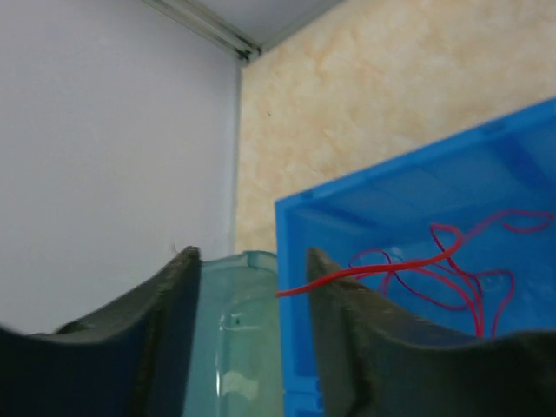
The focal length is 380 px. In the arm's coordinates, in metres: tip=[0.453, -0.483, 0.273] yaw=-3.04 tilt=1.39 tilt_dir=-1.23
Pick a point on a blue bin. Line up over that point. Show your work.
Blue bin: pixel (529, 162)
Spot straight below the gripper: (497, 308)
Offset right in the picture ≈ 0.061 m
Offset up in the picture ≈ 0.078 m
Picture right, in the arm's axes = (cos(yaw), sin(yaw)) = (cos(-3.04), sin(-3.04)) = (-0.995, -0.101)
Picture up, in the arm's axes = (-sin(yaw), cos(yaw)) = (0.101, -0.995)
Move = offset right × picture right + offset up × picture up = 0.061 × (-0.995, -0.101) + 0.078 × (0.101, -0.995) = (-0.053, -0.084) m
New position = tip + move = (0.453, -0.483) + (-0.053, -0.084) = (0.400, -0.567) m
Distance to move = √((-0.053)² + (-0.084)²) = 0.099 m
Lined up to begin with (within 0.02 m)? 0.099 ≥ 0.02, so no
